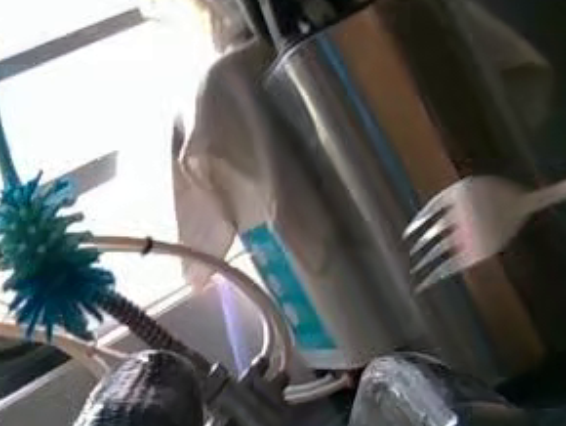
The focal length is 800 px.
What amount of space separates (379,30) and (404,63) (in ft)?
0.076

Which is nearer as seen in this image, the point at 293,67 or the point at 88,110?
the point at 293,67

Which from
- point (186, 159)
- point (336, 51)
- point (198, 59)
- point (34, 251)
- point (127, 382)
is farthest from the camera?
point (198, 59)

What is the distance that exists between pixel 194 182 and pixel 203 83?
0.070 m

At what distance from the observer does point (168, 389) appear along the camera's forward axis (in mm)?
84

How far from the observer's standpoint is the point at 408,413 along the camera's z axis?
0.276ft

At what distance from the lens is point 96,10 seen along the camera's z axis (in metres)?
0.685

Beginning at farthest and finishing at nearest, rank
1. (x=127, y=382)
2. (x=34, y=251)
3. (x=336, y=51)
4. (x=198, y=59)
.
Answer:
(x=198, y=59)
(x=336, y=51)
(x=34, y=251)
(x=127, y=382)

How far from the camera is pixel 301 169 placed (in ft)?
1.688

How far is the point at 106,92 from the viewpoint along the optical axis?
0.669 m

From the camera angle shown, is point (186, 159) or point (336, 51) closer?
point (336, 51)

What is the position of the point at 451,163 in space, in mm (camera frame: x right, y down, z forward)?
(93, -26, 448)

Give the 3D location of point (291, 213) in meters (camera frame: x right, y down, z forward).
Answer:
(0.005, 0.002, 0.516)

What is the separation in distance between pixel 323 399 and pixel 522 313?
8.28 inches

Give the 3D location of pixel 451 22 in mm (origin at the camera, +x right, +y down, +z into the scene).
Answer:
(95, -106, 469)

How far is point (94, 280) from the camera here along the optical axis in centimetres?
40.3

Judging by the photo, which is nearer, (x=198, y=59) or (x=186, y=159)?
(x=186, y=159)

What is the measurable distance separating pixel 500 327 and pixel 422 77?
14.6cm

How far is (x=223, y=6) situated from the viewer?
0.564 meters

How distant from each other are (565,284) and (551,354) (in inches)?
1.61

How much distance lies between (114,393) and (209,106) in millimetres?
463

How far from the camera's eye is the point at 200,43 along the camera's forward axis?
23.83 inches

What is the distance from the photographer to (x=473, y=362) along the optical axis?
0.445 meters
